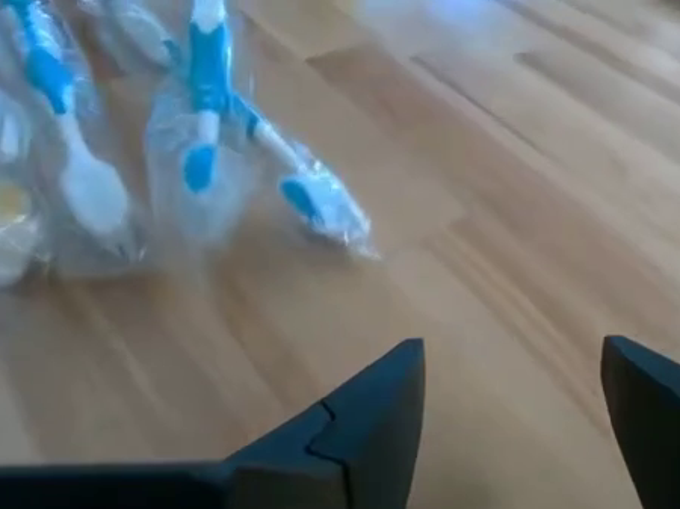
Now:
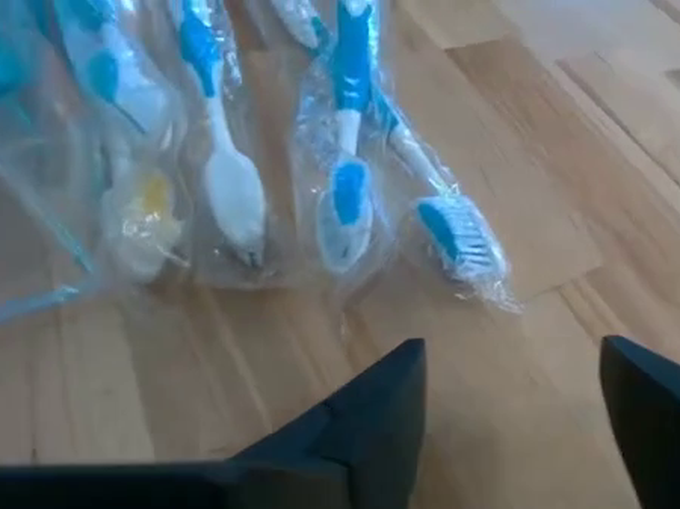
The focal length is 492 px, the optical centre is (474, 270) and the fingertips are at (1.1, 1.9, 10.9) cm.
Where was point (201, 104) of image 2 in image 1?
[53, 122]
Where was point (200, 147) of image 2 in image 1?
[54, 158]
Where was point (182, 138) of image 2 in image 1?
[34, 152]
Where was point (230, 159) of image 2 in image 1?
[87, 164]
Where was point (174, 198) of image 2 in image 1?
[31, 205]
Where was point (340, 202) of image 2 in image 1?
[190, 174]
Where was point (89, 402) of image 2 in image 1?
out of view
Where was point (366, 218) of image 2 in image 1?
[219, 184]
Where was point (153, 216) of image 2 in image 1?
[9, 222]
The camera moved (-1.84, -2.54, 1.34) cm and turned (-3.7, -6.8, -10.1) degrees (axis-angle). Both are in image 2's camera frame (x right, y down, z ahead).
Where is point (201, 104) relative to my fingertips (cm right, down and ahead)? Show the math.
Match in image 1: (53, 122)
Lens distortion: small
Corrected for the turn = (53, 122) rotated by (3.7, 6.8, 10.1) degrees = (168, 38)
Disparity in y = 38 - 104 = -66 px
Pixels from centre = 38 - 270 = -232 px
Depth = (focal length * move down - pixels from centre * move ahead) / disparity = (492 * (-2.54) - (-232) * 1.34) / (-66) = (-1249.68 - (-310.88)) / (-66) = -938.8 / (-66) = 14.2 cm
Right of the camera = (x - centre x) * depth / focal length = (201 - 474) * 14.2 / 492 = -7.9 cm
Down from the camera = (y - centre y) * depth / focal length = (104 - 270) * 14.2 / 492 = -4.8 cm
Offset = (right, down, depth) - fingertips = (-7.9, -4.8, 14.2) - (1.1, 1.9, 10.9) = (-9.0, -6.7, 3.3) cm
Is that point where the fingertips would close? no
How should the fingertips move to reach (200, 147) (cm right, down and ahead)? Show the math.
Match in image 1: (54, 158)
Lens distortion: small
Corrected for the turn = (54, 158) rotated by (3.7, 6.8, 10.1) degrees = (165, 72)
Disparity in y = 72 - 147 = -75 px
Pixels from centre = 72 - 270 = -198 px
Depth = (focal length * move down - pixels from centre * move ahead) / disparity = (492 * (-2.54) - (-198) * 1.34) / (-75) = (-1249.68 - (-265.32)) / (-75) = -984.36 / (-75) = 13.1 cm
Right of the camera = (x - centre x) * depth / focal length = (200 - 474) * 13.1 / 492 = -7.3 cm
Down from the camera = (y - centre y) * depth / focal length = (147 - 270) * 13.1 / 492 = -3.3 cm
Offset = (right, down, depth) - fingertips = (-7.3, -3.3, 13.1) - (1.1, 1.9, 10.9) = (-8.4, -5.2, 2.2) cm
Is that point where the fingertips would close? no
